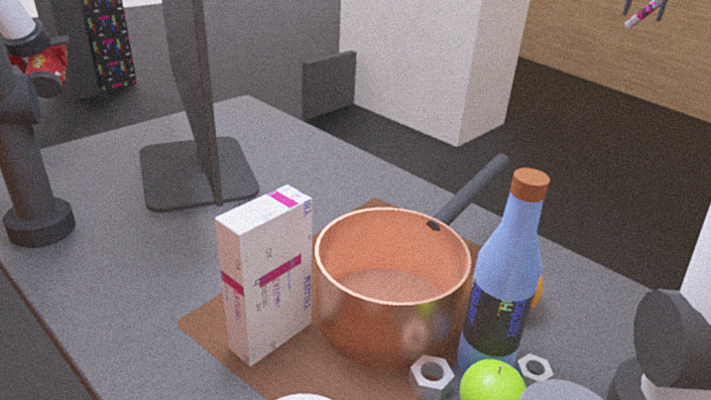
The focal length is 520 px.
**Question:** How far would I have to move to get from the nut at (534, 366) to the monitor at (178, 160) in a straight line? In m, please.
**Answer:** 0.648

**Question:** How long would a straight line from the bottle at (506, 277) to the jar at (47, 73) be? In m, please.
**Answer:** 0.900

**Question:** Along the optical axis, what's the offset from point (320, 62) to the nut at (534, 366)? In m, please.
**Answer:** -2.031

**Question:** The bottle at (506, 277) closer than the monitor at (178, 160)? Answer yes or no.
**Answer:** yes

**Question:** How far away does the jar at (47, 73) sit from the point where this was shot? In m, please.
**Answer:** 0.955

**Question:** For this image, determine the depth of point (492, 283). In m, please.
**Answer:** 0.477

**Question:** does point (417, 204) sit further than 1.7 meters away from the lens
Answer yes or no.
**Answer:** no

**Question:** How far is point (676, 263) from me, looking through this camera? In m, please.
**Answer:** 1.791

